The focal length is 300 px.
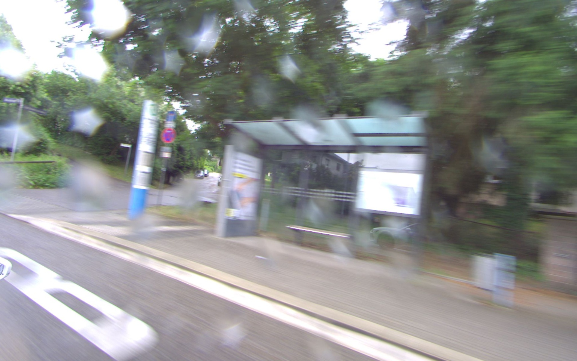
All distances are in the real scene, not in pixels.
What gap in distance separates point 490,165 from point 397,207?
5346mm

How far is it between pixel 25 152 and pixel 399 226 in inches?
773

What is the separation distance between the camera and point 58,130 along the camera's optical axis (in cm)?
2929

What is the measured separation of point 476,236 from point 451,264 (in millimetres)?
2134

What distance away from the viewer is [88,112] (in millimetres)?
20528

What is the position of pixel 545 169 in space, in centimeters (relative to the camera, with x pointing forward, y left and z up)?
(502, -432, 31)

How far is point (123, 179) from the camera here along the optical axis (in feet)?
71.5

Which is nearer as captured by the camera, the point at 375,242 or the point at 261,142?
the point at 261,142

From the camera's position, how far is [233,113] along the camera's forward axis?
8.61 meters

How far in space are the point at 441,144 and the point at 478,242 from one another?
3079 millimetres

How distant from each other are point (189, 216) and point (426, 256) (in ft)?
25.6

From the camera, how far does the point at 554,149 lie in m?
5.12

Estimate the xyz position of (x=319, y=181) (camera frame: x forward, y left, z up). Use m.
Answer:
(15.60, -1.55, 0.35)

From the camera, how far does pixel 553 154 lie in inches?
205

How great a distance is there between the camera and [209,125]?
37.6ft

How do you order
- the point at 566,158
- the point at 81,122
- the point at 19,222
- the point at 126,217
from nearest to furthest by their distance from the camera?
the point at 566,158
the point at 19,222
the point at 126,217
the point at 81,122

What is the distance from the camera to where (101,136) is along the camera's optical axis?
22980mm

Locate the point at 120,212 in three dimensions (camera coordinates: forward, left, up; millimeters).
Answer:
(10064, 5757, -776)

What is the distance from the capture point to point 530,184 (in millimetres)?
8046

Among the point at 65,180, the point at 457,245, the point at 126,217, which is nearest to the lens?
the point at 126,217

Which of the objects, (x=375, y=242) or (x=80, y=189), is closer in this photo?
(x=375, y=242)

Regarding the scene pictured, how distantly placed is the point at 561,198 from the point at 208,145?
11.9m

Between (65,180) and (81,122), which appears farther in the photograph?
(81,122)
